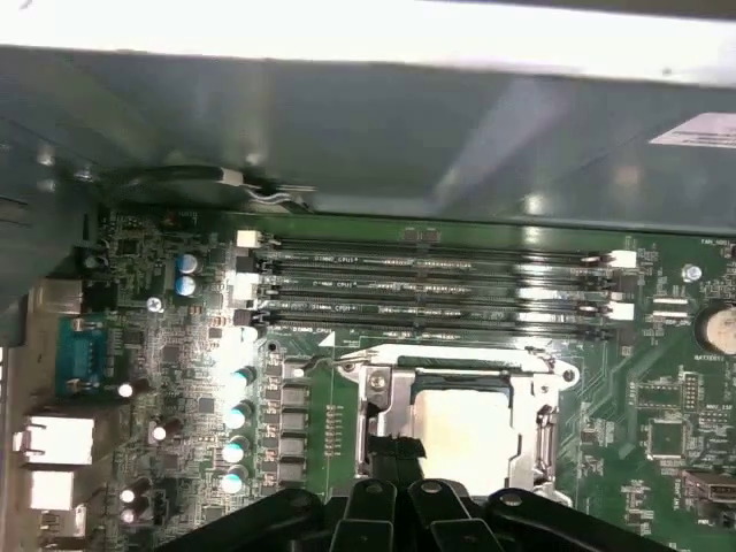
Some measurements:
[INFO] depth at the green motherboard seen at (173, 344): 19.4 cm
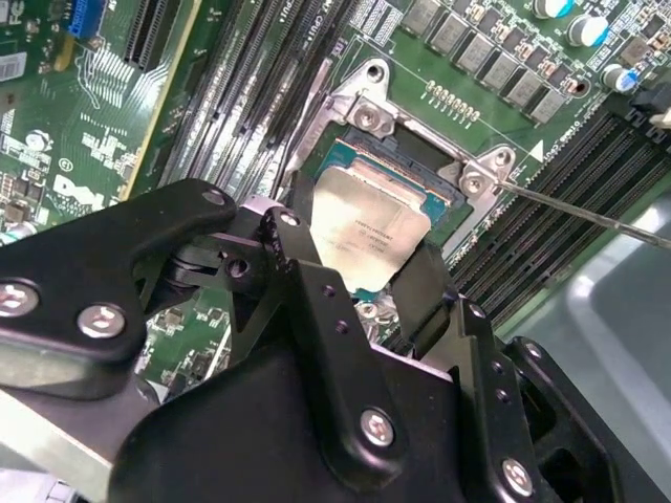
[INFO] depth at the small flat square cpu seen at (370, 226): 14.9 cm
